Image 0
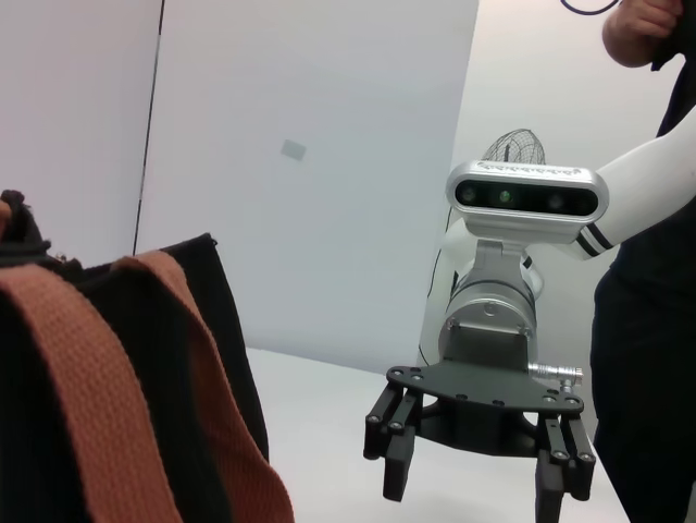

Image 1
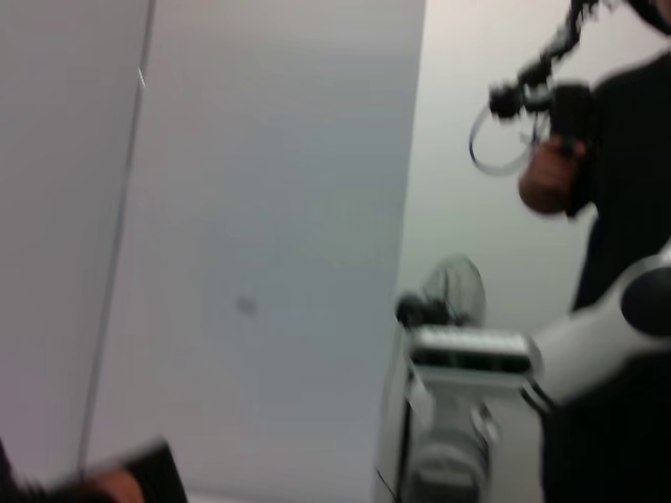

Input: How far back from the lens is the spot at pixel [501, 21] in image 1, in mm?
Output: Depth: 2051mm.
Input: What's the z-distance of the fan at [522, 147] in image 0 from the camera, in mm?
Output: The camera is 1910mm from the fan at [522, 147] in image 0.
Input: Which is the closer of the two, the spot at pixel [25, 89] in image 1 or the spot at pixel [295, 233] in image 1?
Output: The nearer one is the spot at pixel [25, 89] in image 1.
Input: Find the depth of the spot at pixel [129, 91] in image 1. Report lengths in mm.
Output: Close to 888mm.
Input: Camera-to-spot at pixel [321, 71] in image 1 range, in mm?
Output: The depth is 889mm.
